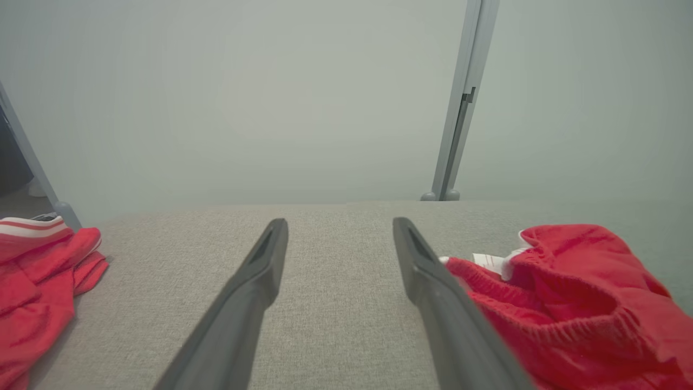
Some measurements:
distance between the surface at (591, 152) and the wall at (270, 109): 0.849 m.
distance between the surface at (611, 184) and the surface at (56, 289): 1.182 m.
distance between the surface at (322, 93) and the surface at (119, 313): 0.513 m.
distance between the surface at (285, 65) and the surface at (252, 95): 0.094 m.
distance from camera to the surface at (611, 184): 0.761 m.
